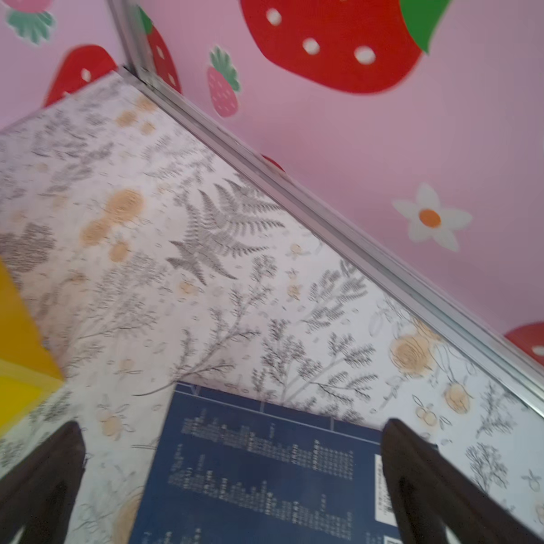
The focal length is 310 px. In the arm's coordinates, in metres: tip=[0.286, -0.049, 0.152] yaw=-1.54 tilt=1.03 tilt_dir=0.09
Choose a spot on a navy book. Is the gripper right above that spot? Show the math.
Navy book: pixel (263, 473)
Spot straight below the gripper: (249, 455)
Error right in the image ≈ 0.009 m
Error up in the image ≈ -0.009 m
Image right, in the arm's axes = (cos(yaw), sin(yaw)) = (cos(-1.54), sin(-1.54)) = (0.031, -1.000)
Image up, in the arm's axes = (-sin(yaw), cos(yaw)) = (1.000, 0.031)
Move = error right × image right + error up × image up = 0.009 × (0.031, -1.000) + (-0.009) × (1.000, 0.031) = (-0.009, -0.009) m
Goal = tip + move = (0.286, -0.049) + (-0.009, -0.009) = (0.277, -0.058) m
Distance to move = √((-0.009)² + (-0.009)²) = 0.013 m
Lined up (within 0.02 m)? 0.013 < 0.02, so yes
